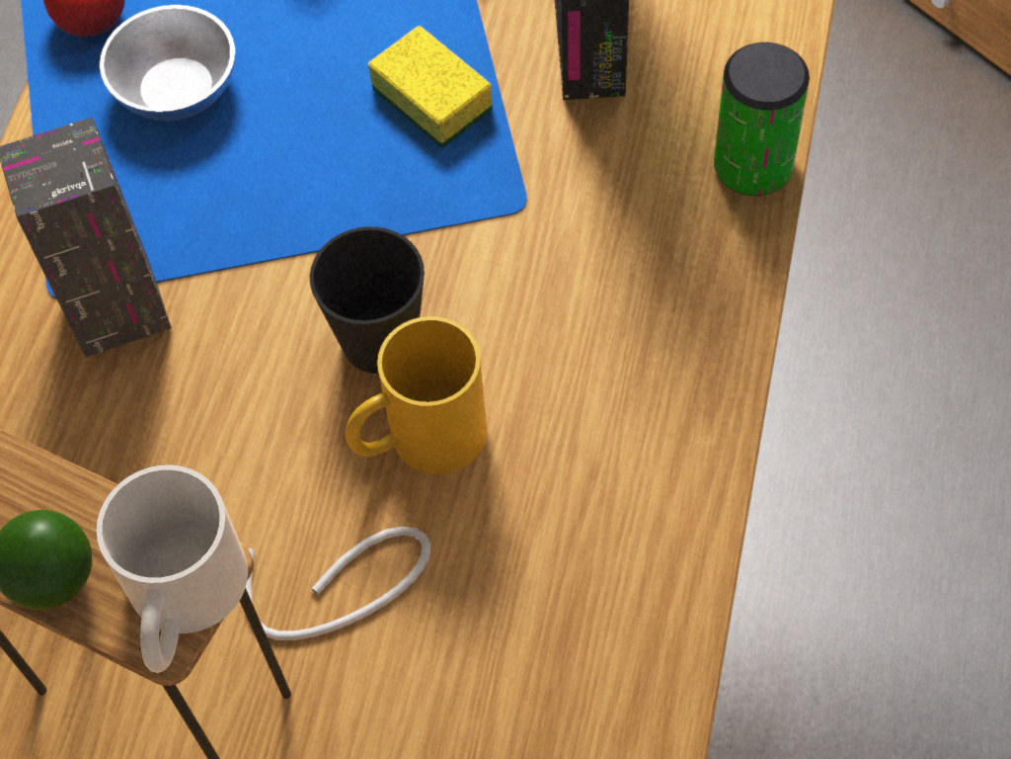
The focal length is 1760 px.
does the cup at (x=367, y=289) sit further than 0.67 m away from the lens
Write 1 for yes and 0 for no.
1
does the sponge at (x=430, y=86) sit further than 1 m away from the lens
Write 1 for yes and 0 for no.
1
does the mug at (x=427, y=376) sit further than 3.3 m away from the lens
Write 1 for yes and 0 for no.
0
